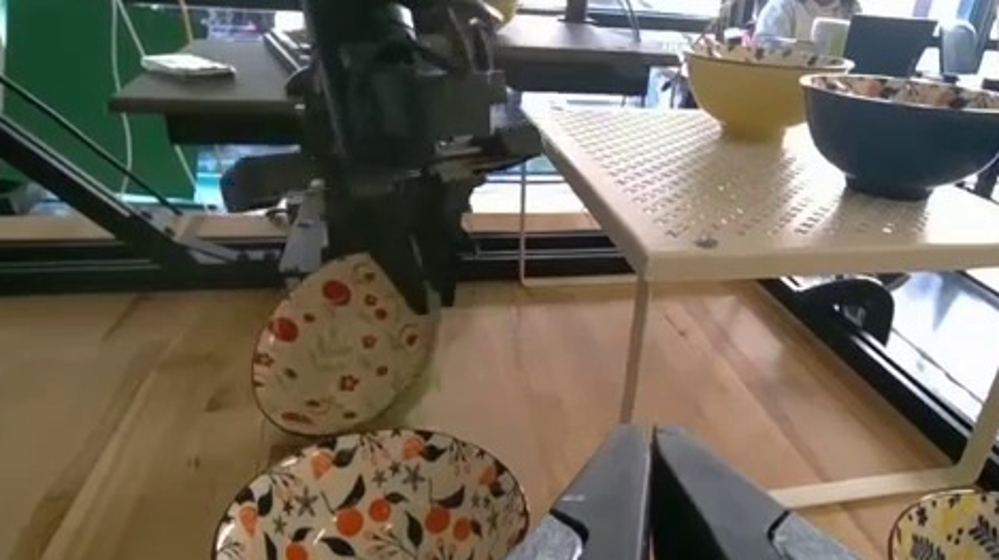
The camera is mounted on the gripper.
Please tell me how far I should go up or down in the gripper's own frame to center on the yellow-sided bowl located at (742, 77). I need it in cm. Return JSON. Positive means up.
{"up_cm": 5.4}

Depth estimate for the red-flowered bowl located at (346, 341), please. I need it in cm. Return JSON.
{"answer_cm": 42.4}

Align with the red-flowered bowl located at (346, 341): left or right? Return JSON.
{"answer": "left"}

how far is the flowered bowl located at (980, 544) away from the gripper tips
I need it in cm. Return JSON.
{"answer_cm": 27.9}

How far apart sideways are the gripper tips and the yellow-sided bowl located at (742, 77), and in what direction, in cm? Return JSON. Count left as positive.
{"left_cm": -9.1}

